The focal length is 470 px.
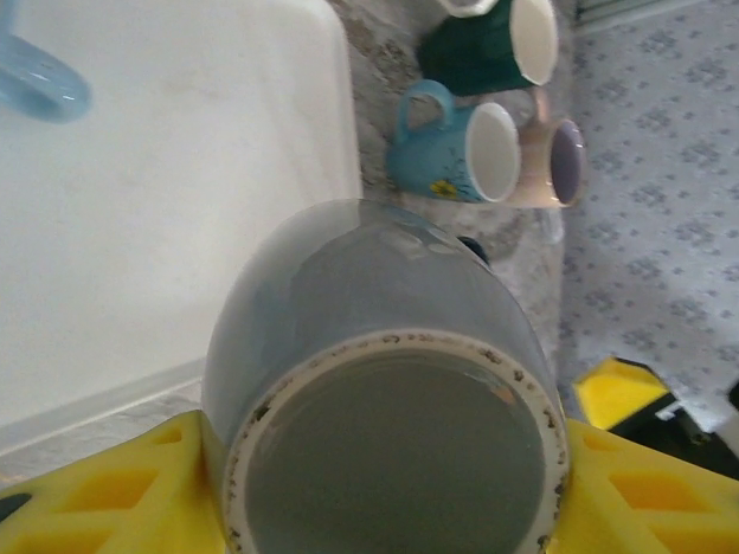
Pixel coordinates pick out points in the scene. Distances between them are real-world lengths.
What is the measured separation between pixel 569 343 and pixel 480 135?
0.542 meters

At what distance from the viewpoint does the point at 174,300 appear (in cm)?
31.6

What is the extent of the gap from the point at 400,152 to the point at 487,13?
0.446 feet

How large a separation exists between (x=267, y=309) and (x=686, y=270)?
0.789 metres

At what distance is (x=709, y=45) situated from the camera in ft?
2.147

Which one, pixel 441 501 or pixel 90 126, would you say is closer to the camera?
pixel 441 501

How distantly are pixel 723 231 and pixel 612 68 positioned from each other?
313 mm

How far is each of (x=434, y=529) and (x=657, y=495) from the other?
0.033m

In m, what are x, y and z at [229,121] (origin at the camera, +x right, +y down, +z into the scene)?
(-0.100, -0.111, 0.331)

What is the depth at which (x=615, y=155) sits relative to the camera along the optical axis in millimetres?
755

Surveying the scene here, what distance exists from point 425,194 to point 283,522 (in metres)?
0.386

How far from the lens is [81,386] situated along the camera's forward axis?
0.280m

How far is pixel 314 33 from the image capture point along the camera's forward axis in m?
0.374

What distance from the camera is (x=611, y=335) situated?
773 mm

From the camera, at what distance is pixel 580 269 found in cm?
80.5

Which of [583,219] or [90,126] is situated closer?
[90,126]

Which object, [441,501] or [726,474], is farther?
[726,474]

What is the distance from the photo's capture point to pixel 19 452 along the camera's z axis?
0.265 m

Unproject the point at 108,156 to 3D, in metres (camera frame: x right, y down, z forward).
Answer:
(-0.158, -0.073, 0.280)

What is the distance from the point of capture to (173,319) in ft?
1.037

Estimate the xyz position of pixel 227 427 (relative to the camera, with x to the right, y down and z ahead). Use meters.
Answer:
(-0.020, 0.022, 0.067)

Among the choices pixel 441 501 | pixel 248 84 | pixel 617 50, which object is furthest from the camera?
pixel 617 50

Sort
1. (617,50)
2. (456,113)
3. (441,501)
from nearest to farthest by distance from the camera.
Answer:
(441,501) < (456,113) < (617,50)
